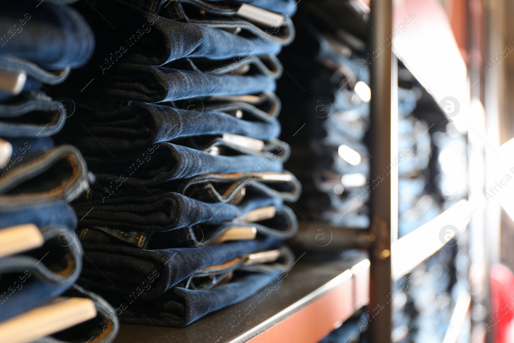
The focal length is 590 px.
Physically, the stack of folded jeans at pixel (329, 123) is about 45.3 cm in length.
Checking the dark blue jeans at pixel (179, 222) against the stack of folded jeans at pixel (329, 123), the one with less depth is the dark blue jeans.
